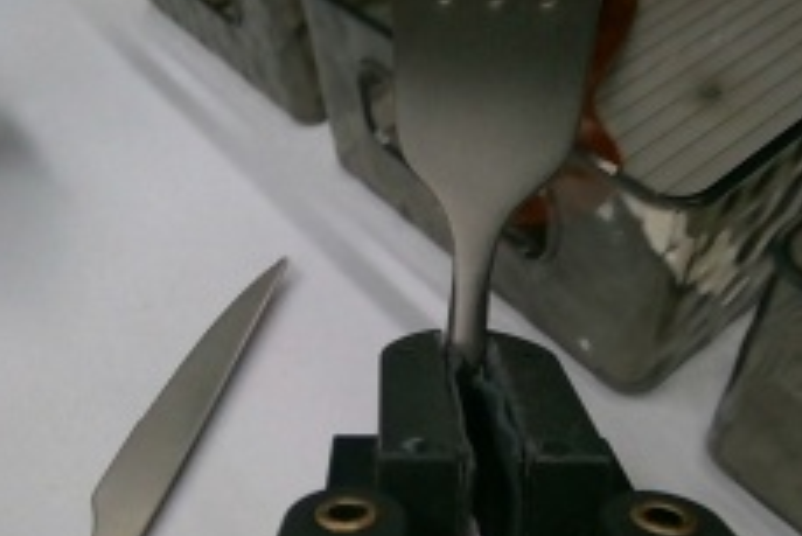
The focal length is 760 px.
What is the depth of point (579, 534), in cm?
7.3
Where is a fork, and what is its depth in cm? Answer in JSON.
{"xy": [495, 22], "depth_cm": 9.0}
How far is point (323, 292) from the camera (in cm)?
25.5
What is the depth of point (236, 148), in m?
0.31
